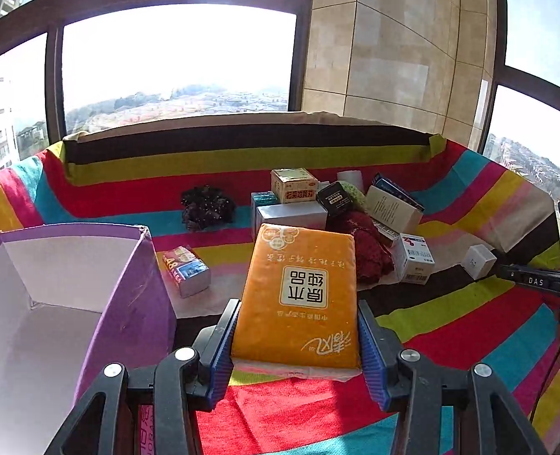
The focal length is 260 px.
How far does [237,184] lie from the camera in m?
0.453

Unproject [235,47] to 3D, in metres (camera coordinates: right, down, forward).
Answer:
(-0.139, -0.520, 0.608)

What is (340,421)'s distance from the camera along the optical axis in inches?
6.36

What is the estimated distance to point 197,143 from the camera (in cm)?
42.1

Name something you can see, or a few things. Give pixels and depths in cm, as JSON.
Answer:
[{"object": "open purple box", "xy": [133, 284], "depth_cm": 15.4}, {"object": "small box", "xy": [186, 269], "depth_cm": 27.8}, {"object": "orange tissue pack", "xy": [304, 258], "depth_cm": 11.7}]

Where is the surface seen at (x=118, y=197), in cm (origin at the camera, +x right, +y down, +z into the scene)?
(-30.5, -5.8, 41.5)

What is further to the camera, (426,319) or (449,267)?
(449,267)

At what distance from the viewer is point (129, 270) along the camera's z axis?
151 mm

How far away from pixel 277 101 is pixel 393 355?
829 mm

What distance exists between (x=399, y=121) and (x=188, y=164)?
0.693m

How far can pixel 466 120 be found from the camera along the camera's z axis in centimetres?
86.4

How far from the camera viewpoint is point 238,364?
3.42 inches

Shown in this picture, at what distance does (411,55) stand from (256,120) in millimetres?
646

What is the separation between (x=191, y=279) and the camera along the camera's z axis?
0.272 meters

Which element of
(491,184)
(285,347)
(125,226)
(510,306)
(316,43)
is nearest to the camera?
(285,347)

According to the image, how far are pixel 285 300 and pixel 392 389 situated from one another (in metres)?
0.055

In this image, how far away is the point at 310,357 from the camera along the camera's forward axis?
0.086 m

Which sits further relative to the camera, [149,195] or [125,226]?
[149,195]
